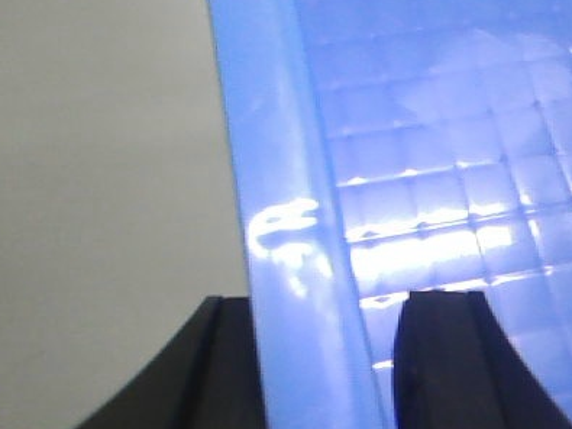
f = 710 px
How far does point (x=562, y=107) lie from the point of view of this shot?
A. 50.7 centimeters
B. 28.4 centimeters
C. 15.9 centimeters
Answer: B
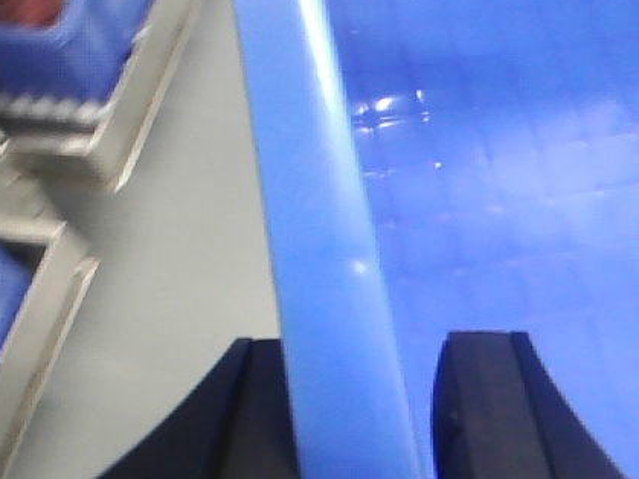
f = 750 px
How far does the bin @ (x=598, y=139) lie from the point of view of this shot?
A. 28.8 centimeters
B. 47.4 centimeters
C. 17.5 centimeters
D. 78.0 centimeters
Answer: A
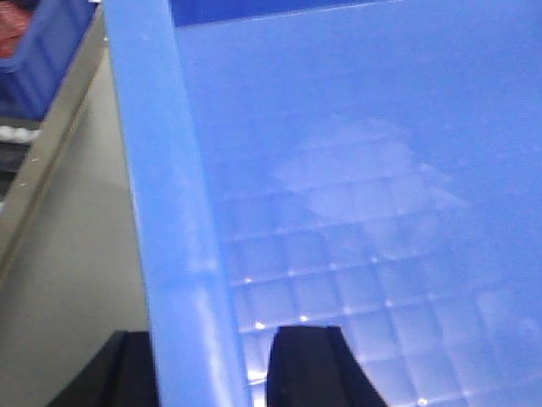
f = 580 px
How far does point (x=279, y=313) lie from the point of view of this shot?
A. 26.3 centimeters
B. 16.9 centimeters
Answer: A
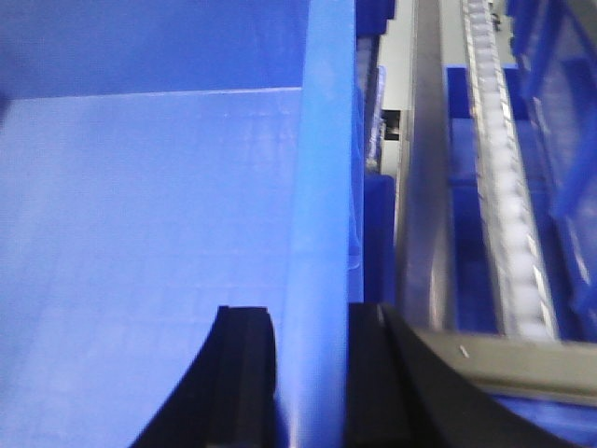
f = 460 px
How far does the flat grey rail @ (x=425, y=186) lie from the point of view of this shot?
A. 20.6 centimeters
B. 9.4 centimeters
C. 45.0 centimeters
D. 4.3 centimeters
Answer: C
